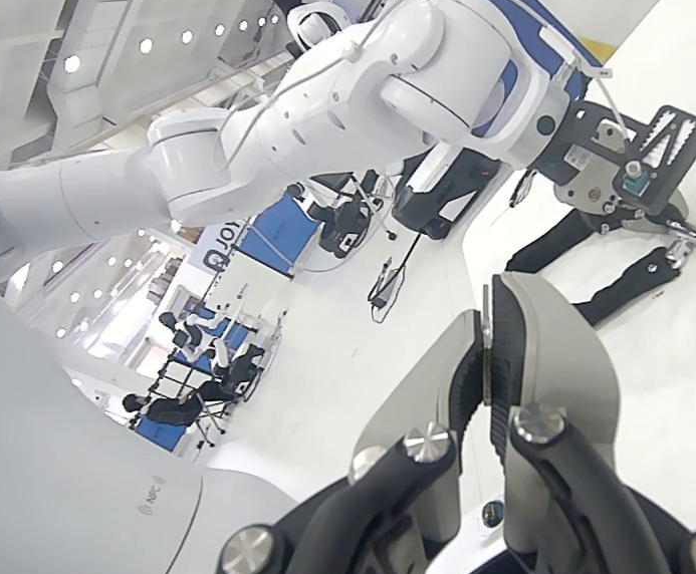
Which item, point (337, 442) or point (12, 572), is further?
point (337, 442)

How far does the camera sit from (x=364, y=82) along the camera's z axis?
0.36 meters

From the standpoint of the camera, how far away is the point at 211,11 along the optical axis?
6085 mm

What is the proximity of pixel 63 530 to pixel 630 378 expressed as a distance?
18.31 inches

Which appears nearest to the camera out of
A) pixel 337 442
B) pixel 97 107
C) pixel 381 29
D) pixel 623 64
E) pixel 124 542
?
pixel 381 29

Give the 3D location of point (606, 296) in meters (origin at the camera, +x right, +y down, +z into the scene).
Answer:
(0.240, 0.006, 0.420)

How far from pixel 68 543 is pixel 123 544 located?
39mm

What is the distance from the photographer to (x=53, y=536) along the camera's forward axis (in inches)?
15.68

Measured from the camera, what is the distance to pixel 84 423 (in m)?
0.46

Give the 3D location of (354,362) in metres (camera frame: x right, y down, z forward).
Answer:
(0.037, 0.494, 3.337)

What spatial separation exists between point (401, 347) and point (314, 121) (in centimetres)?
244.7

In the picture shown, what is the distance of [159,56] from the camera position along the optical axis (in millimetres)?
6247

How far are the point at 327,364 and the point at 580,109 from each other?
3.56 meters

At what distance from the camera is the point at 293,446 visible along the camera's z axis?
350.1cm

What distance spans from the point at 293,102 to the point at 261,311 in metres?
5.29

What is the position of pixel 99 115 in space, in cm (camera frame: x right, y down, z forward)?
(-292.5, -205.7, 638.1)

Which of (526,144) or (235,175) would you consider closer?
(526,144)

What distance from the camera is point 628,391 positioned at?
13.99 inches

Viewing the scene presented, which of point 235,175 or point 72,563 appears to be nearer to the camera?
point 72,563

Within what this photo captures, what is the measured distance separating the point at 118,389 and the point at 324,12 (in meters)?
4.81

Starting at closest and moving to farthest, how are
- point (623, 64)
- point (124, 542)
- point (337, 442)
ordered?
point (124, 542)
point (623, 64)
point (337, 442)

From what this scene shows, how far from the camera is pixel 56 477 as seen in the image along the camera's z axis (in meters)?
0.42

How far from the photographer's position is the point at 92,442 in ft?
1.49
